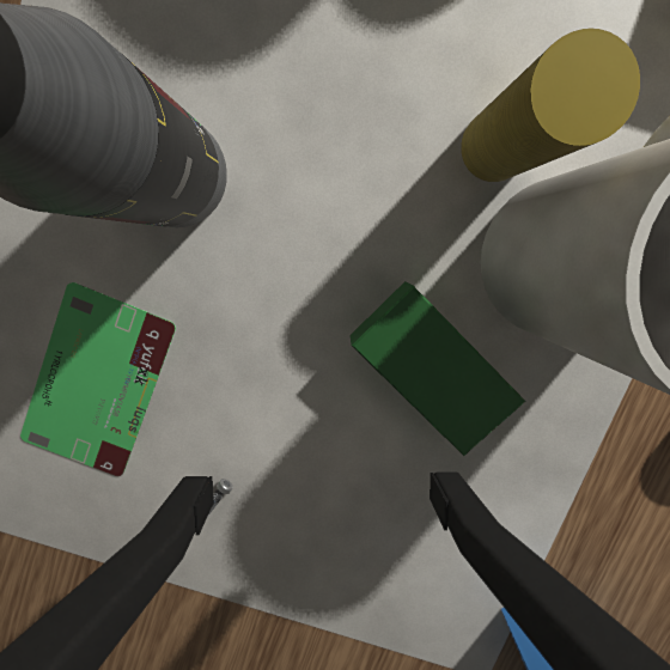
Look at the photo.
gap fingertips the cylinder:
13 cm
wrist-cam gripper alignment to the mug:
right: 7 cm, up: 7 cm
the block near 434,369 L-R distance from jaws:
right: 5 cm
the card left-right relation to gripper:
left
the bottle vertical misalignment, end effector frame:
up: 10 cm
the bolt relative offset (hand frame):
left: 5 cm, down: 4 cm, forward: 8 cm
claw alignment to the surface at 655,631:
right: 18 cm, down: 13 cm
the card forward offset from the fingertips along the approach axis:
8 cm
